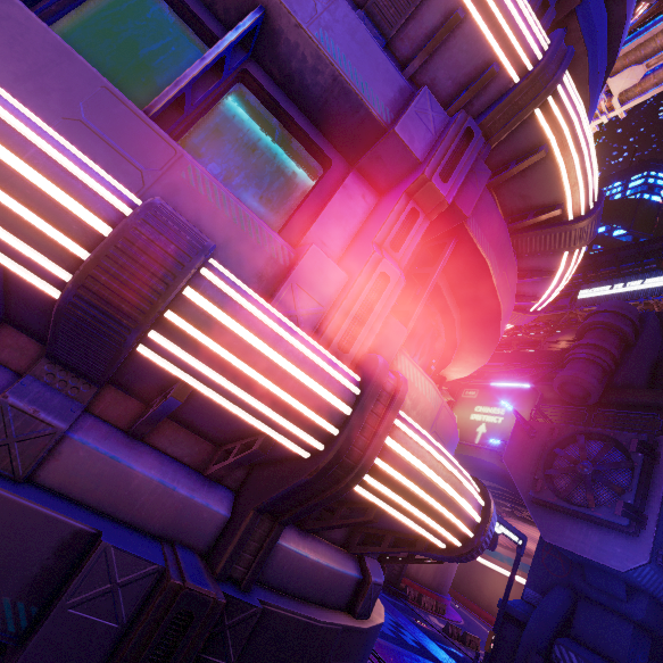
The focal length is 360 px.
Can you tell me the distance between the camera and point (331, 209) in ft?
12.3

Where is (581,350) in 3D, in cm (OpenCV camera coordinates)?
(1656, 133, 2427)

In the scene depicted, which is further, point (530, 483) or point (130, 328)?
point (530, 483)

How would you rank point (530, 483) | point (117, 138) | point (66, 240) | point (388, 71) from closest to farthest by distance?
point (66, 240)
point (117, 138)
point (388, 71)
point (530, 483)

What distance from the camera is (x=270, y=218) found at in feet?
12.2

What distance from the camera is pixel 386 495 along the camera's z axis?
9.04ft

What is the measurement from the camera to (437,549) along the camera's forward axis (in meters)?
3.59

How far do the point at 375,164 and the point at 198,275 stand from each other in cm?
254

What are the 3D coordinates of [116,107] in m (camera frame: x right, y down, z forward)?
(-1.44, -1.49, 2.47)

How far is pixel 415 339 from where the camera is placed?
192 inches

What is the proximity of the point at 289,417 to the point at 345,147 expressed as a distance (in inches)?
118

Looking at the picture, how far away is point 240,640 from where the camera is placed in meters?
2.39

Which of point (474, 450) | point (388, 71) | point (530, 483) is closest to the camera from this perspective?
point (388, 71)

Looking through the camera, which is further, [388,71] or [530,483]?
[530,483]

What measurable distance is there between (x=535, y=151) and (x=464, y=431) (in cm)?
2895

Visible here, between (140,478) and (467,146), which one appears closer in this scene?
(140,478)

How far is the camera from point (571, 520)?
1678cm

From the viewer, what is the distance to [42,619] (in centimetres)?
196

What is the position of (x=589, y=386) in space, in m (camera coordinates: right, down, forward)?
(15.98, 3.42, 22.64)

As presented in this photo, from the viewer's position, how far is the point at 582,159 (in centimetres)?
475

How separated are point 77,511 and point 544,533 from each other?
2088 centimetres

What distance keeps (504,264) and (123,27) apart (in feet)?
15.3

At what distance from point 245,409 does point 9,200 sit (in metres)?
1.59
